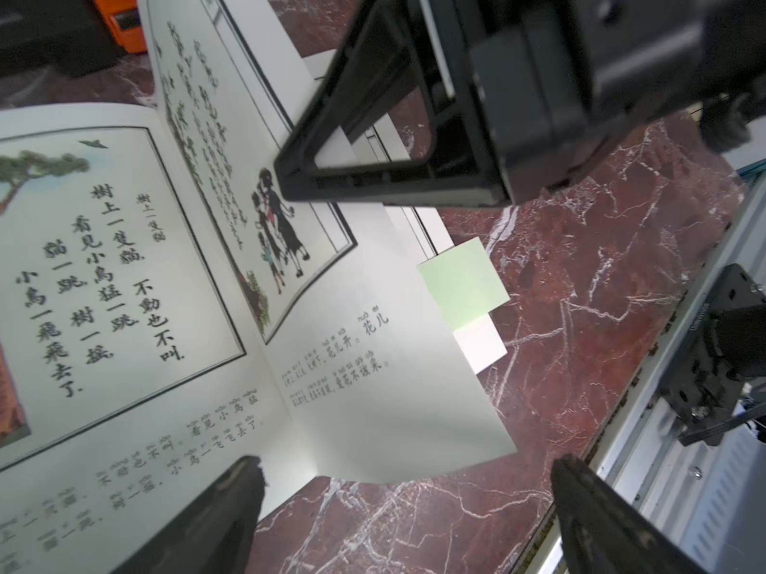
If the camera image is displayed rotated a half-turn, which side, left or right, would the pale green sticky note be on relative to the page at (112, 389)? left
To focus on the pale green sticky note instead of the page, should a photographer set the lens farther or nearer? farther
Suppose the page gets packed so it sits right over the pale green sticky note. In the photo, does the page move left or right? right
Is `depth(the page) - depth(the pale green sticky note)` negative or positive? negative
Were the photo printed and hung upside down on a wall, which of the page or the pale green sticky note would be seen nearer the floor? the pale green sticky note
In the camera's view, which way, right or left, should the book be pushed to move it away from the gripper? left
